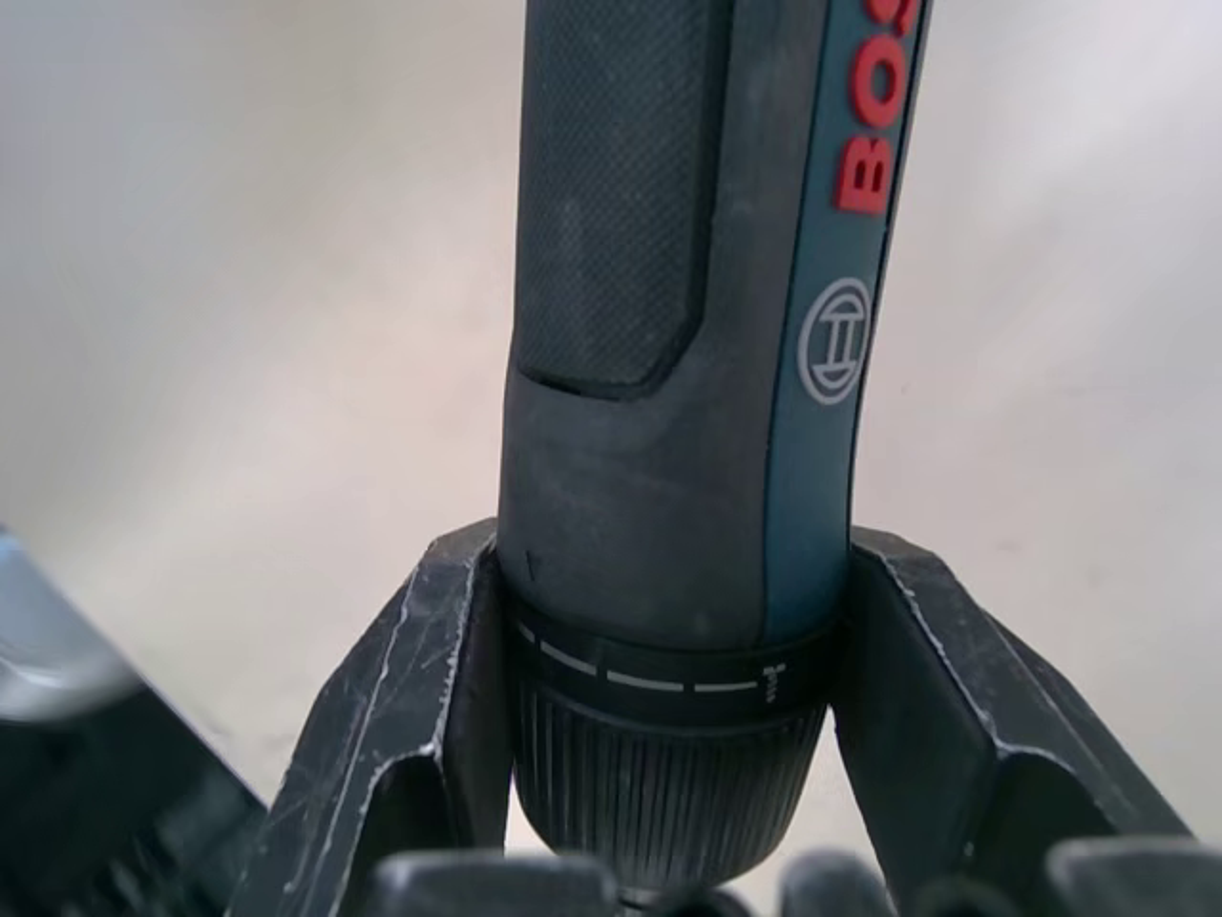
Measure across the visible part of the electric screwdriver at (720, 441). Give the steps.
Real size ≈ 3.3 cm
Opposite edges: (505, 429), (852, 449)
Size in pixels = √((852 - 505)² + (449 - 429)²) = 348 px
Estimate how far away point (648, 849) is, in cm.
8.0
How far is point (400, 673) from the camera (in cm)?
6.3
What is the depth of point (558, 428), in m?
0.069
